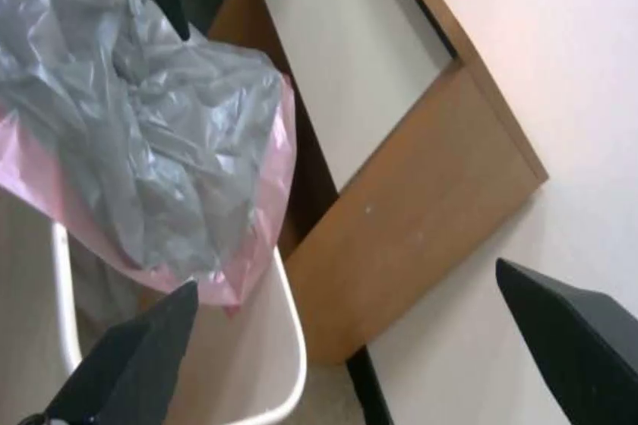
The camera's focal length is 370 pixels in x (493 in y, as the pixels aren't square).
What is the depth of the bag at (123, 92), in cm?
21.4
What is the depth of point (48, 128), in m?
0.181
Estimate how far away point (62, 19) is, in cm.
19.9
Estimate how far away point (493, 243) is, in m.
0.594
